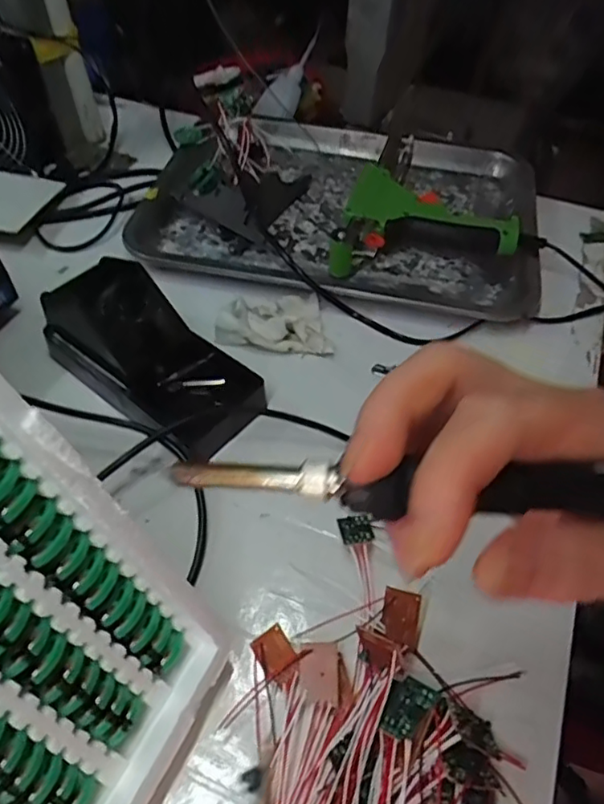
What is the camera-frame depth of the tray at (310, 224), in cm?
54.7
